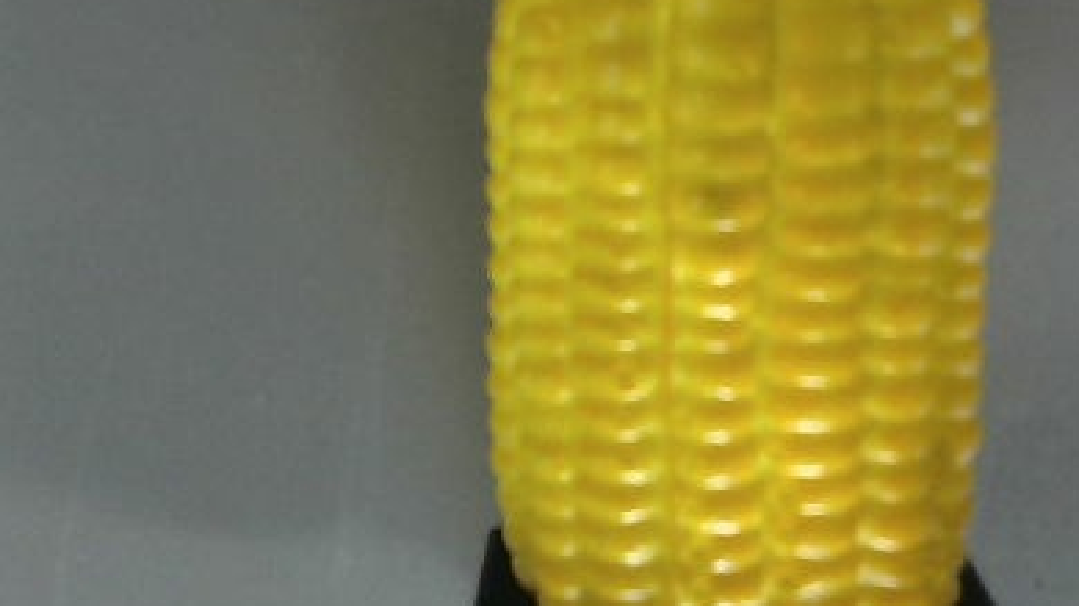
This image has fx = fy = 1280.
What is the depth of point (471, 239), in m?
0.160
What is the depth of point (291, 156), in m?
0.159
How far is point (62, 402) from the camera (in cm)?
16.3
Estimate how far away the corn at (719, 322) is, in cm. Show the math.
True size ≈ 4.5 cm
Endpoints: (493, 322), (980, 322)
Apparent size = 980 - 493 = 487 px
Depth = focal length · true size / apparent size = 1280 · 4.5 / 487 = 11.8 cm
